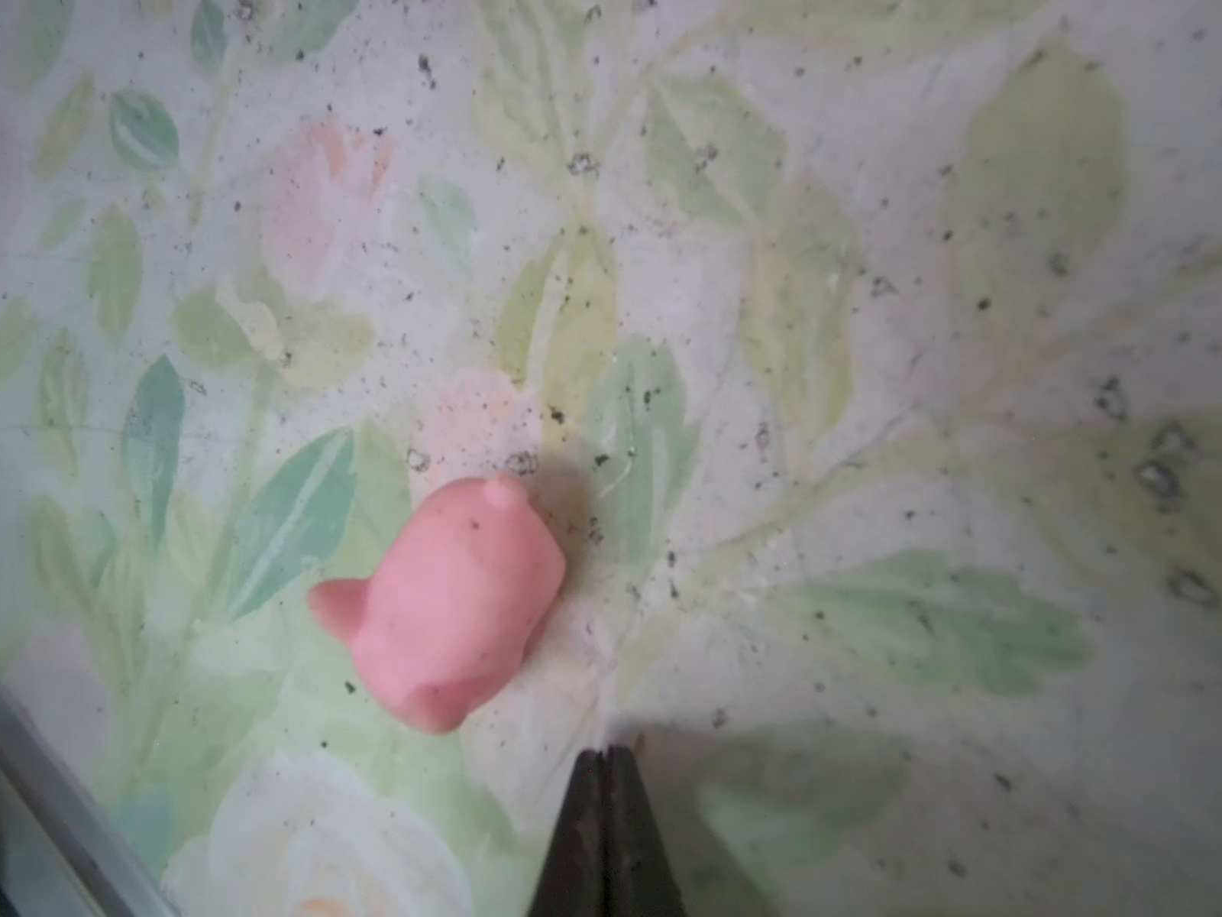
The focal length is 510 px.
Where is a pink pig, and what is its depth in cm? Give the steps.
Position in the image: (437, 622)
Endpoints: (401, 532), (514, 674)
Apparent size = √((514 − 401)² + (674 − 532)²) = 181 px
Physical size ≈ 3.1 cm
Depth = focal length × physical size / apparent size = 510 × 3.1 / 181 = 8.7 cm
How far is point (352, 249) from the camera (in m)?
0.13
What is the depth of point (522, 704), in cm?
10.6
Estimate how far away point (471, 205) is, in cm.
11.8
